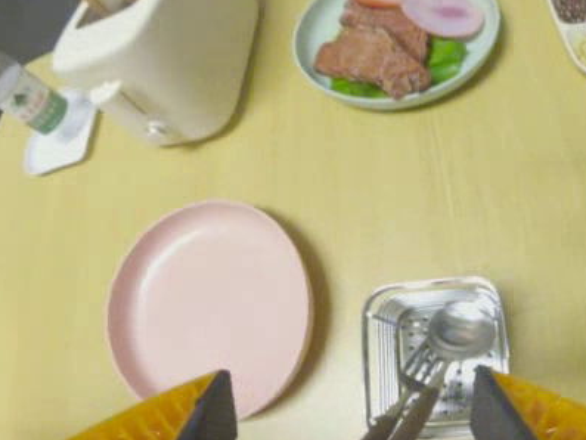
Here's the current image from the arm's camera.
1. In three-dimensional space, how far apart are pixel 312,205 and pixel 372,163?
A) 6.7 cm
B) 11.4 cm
A
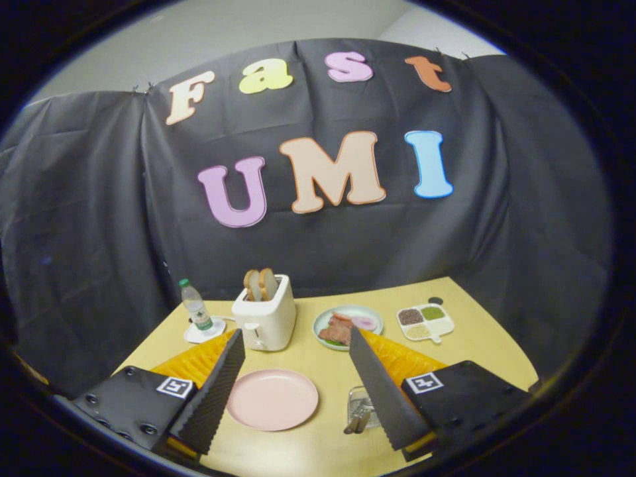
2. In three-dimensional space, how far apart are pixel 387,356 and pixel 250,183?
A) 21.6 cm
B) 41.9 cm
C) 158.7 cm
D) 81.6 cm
D
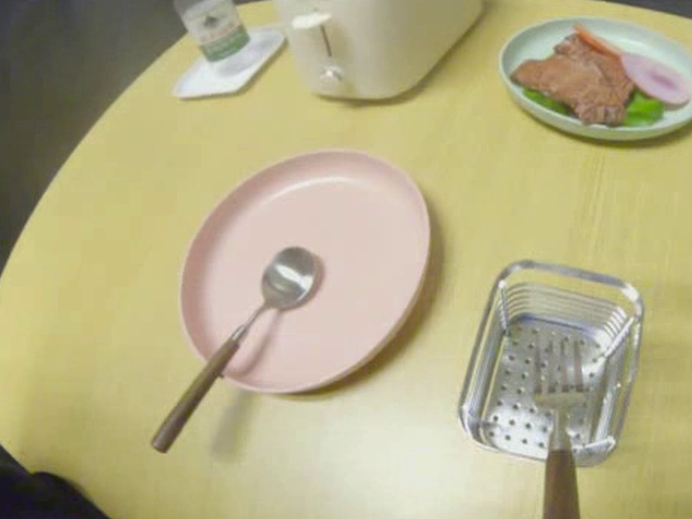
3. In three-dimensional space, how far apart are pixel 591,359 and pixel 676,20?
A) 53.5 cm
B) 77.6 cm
A
